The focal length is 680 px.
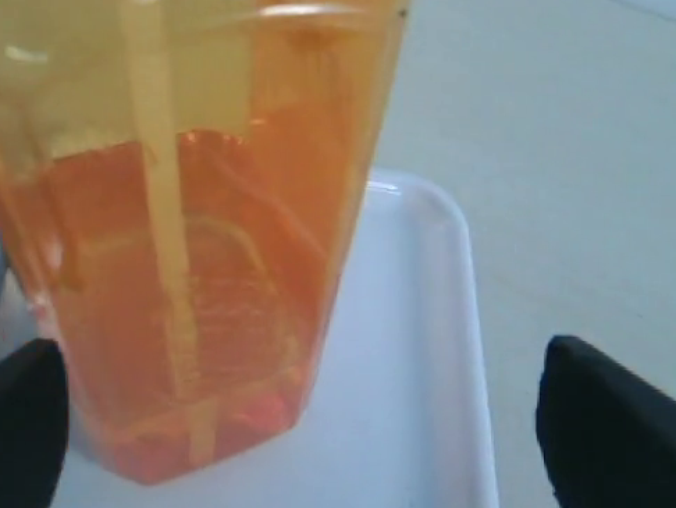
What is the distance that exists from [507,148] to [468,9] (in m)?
0.113

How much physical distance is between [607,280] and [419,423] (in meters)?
0.114

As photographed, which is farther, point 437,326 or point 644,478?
point 437,326

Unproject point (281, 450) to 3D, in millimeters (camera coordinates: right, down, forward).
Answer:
(-21, 71, 254)

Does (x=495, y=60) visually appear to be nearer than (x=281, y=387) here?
No

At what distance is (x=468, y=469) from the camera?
0.852 feet

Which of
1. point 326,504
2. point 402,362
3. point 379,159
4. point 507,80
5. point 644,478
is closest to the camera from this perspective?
point 644,478

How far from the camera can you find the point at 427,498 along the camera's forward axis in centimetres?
25.2

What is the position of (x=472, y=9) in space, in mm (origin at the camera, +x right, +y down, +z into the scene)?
(82, -149, 413)

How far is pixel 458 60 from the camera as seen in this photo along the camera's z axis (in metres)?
0.385

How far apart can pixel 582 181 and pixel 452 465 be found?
16.3 centimetres

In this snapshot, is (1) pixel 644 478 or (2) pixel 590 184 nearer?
(1) pixel 644 478

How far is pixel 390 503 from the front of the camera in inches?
9.83

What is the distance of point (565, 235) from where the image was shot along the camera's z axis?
325 mm

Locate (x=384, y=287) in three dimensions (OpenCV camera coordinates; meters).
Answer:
(0.020, 0.014, 0.297)

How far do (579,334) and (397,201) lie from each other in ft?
0.316

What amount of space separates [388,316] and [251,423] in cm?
7.4

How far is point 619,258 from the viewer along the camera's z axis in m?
0.322

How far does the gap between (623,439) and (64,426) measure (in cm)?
7.5

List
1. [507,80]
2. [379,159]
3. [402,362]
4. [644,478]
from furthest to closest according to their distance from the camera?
[507,80] > [379,159] > [402,362] > [644,478]

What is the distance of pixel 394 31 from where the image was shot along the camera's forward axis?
38.5cm

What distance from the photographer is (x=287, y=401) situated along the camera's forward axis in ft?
0.843

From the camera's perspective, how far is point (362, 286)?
296mm
